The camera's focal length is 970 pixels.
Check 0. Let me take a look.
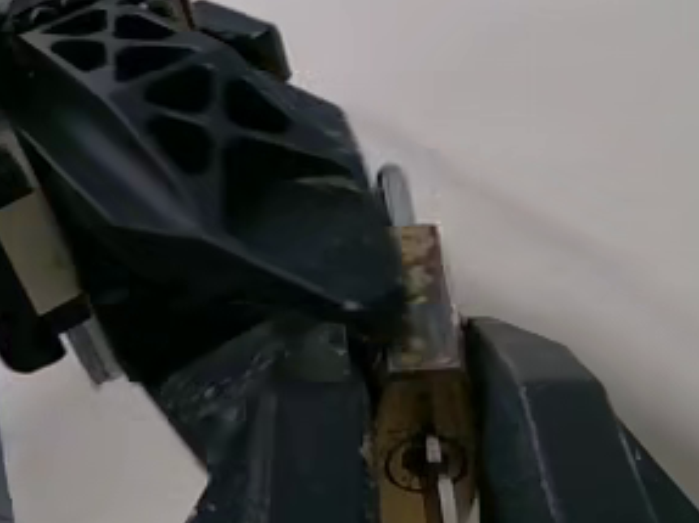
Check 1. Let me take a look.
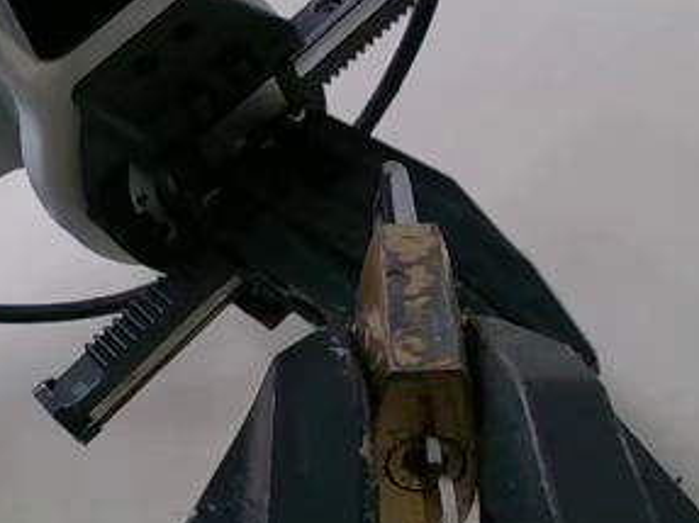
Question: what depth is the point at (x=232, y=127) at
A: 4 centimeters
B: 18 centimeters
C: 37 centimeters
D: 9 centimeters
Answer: B

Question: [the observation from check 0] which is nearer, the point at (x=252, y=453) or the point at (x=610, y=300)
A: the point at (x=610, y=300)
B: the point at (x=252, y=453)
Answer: B

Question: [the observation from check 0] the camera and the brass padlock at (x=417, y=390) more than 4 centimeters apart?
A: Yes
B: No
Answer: A

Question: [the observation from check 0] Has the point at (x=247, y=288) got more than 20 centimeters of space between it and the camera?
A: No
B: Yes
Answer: A

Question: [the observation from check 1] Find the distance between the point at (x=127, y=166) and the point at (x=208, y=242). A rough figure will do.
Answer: 2 centimeters

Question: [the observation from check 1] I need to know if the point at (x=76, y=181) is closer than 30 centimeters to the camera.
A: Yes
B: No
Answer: A

